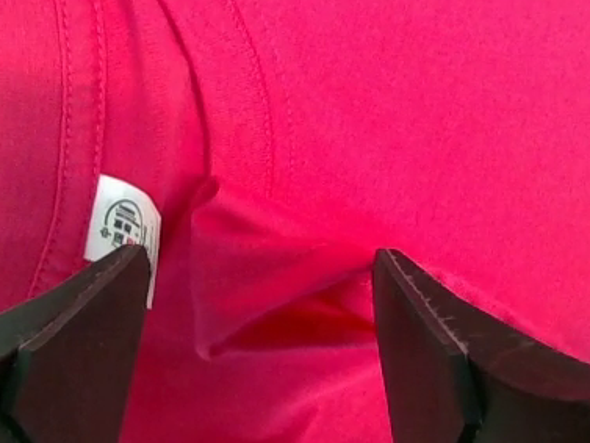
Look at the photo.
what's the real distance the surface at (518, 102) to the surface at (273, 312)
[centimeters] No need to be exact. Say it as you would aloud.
ten centimetres
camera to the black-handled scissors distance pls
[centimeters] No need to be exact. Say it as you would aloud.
not in view
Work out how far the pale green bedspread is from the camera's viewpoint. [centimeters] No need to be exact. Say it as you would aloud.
not in view
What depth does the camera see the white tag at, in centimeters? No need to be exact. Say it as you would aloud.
seventeen centimetres
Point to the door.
no door visible
